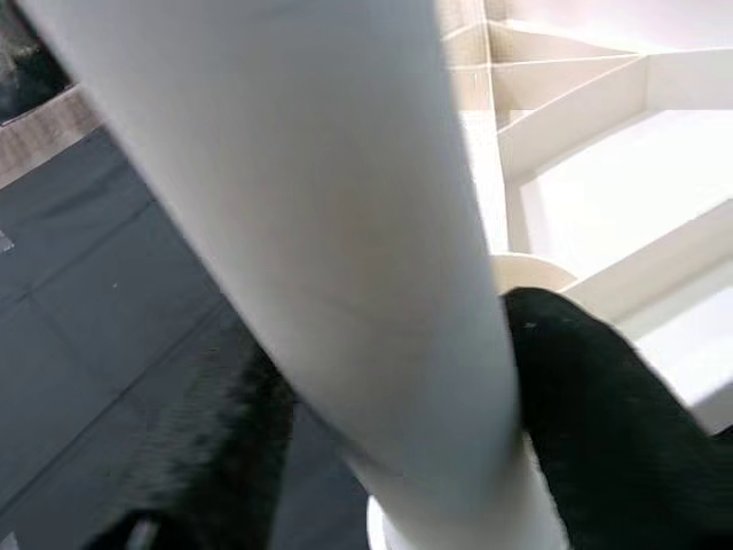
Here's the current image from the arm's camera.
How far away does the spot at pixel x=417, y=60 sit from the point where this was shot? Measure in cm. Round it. 6 centimetres
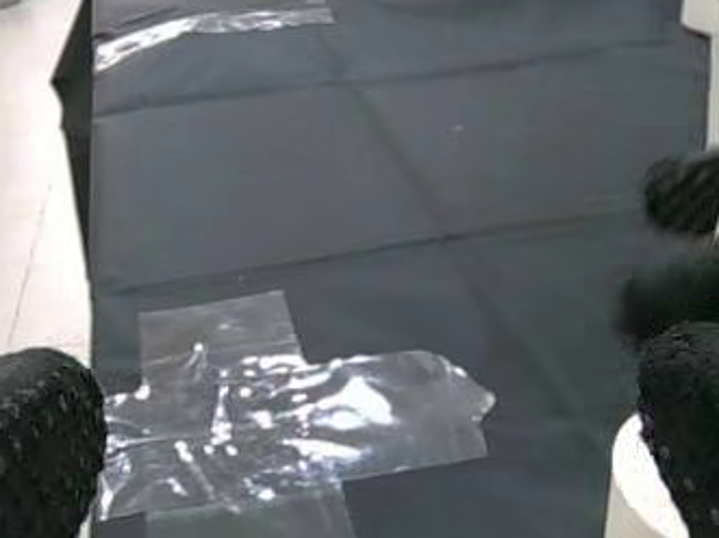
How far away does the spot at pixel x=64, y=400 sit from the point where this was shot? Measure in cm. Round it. 9 centimetres
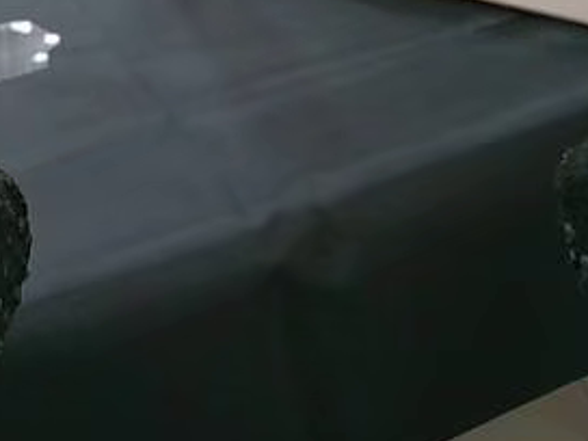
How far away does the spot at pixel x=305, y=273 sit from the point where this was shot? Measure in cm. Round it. 27 centimetres
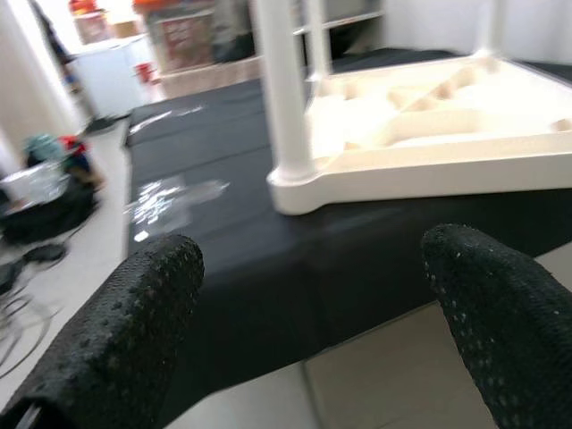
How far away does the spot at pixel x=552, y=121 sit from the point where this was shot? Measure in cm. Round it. 38 centimetres
